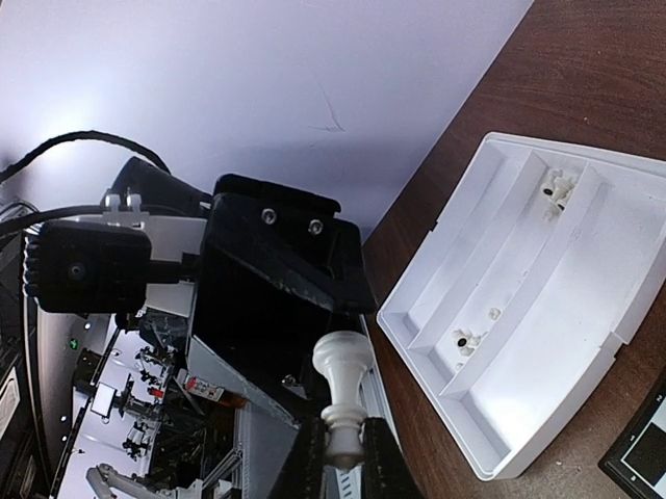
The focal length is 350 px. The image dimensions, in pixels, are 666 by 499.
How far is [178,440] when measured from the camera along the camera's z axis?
2.854 meters

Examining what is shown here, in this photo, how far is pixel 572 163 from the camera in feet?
0.937

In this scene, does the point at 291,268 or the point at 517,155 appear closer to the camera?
the point at 291,268

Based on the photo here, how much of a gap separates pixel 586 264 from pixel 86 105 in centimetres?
78.4

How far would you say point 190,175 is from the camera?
0.603m

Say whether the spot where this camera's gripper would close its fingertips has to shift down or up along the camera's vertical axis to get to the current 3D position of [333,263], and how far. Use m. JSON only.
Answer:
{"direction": "up", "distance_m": 0.047}

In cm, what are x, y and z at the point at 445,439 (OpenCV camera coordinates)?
(11.0, 19.6, 31.2)

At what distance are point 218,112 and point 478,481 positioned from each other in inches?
25.01

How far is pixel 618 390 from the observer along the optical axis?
18.8 cm

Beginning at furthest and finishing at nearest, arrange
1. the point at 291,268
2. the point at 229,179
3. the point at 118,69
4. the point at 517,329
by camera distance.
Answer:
the point at 118,69 > the point at 517,329 > the point at 229,179 > the point at 291,268

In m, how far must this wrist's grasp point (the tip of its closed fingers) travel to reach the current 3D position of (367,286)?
0.050

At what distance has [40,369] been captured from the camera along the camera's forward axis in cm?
233.1

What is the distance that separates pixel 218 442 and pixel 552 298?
3.379 m

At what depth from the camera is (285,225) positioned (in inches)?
6.17

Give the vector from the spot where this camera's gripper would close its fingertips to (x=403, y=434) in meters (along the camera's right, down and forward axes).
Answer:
(0.074, 0.163, 0.274)

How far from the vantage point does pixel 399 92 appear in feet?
1.902

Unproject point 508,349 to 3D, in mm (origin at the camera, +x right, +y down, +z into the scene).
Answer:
(161, 97, 298)

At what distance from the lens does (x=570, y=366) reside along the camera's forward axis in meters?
0.232

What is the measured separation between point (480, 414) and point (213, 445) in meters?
3.264

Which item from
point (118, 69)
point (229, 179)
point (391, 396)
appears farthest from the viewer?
point (118, 69)

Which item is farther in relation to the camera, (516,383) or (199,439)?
(199,439)

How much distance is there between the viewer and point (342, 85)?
56.8cm

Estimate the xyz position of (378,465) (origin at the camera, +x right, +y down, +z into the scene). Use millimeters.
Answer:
(9, 48, 67)

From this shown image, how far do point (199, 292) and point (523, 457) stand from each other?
0.256 metres

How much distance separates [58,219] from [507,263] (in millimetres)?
374

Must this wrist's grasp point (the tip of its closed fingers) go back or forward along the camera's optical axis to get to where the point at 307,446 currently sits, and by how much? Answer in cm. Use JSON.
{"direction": "back", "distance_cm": 1.8}

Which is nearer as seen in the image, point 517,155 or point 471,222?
point 517,155
